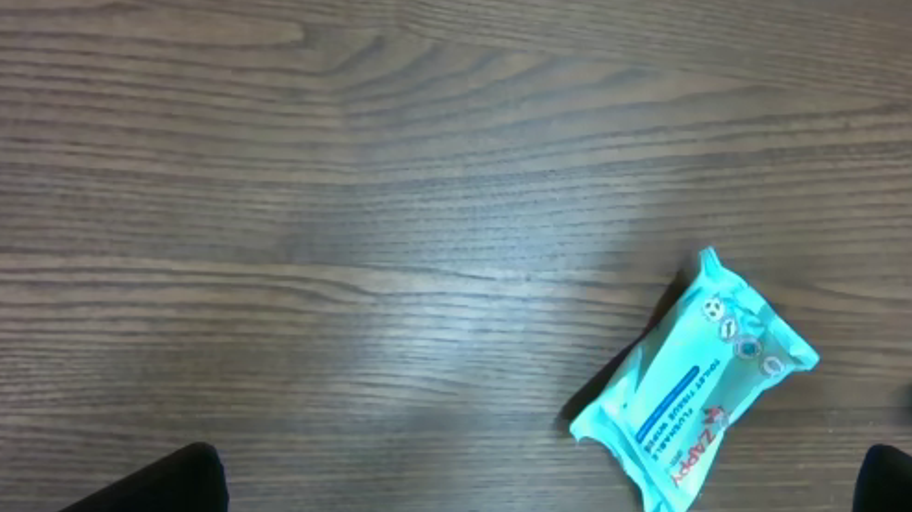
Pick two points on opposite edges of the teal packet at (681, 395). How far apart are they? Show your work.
True size ≈ 11.0 cm
Edge pixels: (621, 465), (765, 300)
Size in pixels = √((765 − 621)² + (465 − 300)²) = 219 px
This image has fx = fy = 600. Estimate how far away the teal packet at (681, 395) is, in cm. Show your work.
Distance from the camera = focal length × true size / size in pixels = 600 × 11.0 / 219 = 30.1 cm
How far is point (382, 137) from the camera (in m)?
0.30
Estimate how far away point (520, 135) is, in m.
0.32
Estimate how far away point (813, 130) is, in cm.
36.7
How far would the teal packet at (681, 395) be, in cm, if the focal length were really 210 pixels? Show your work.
Distance from the camera = focal length × true size / size in pixels = 210 × 11.0 / 219 = 10.5 cm
